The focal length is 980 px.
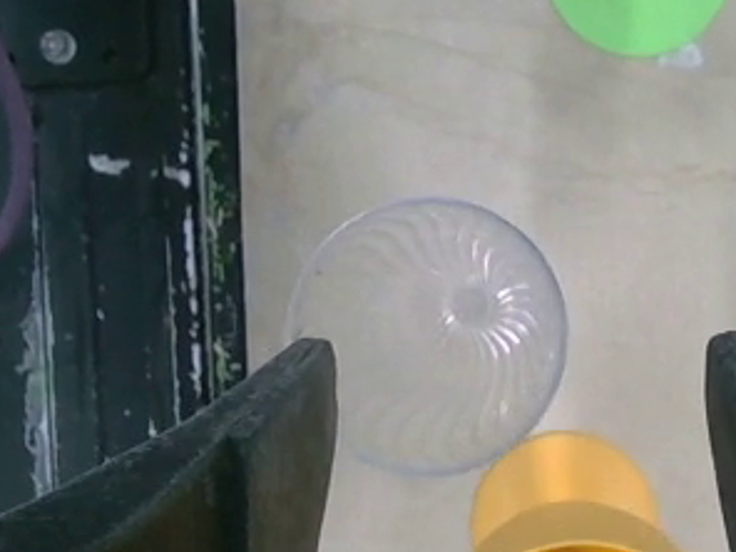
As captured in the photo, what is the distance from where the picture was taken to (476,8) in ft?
1.284

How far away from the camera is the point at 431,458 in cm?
39.8

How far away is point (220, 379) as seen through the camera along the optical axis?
16.17 inches

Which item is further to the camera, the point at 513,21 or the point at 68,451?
the point at 68,451

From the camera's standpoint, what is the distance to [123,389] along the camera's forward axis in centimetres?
41.3

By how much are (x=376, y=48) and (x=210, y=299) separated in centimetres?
12.2

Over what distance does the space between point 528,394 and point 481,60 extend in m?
0.136

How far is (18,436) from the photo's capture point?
0.417m

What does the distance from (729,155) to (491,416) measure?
14.3 cm

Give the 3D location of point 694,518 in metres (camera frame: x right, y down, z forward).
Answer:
(0.131, 0.098, 0.381)

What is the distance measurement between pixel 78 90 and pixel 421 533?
0.225 metres

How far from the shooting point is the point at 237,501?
101 mm

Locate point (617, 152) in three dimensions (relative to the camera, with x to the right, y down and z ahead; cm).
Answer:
(10.0, -5.0, 38.3)

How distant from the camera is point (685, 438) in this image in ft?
1.250

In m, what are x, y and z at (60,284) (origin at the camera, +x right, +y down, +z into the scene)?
(-0.121, 0.003, 0.415)

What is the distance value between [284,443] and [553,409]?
0.938 ft

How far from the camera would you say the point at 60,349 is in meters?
0.415

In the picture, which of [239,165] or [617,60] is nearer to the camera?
[617,60]

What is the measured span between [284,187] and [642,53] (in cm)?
15.5

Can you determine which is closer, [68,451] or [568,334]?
[568,334]

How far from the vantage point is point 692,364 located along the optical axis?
380 mm
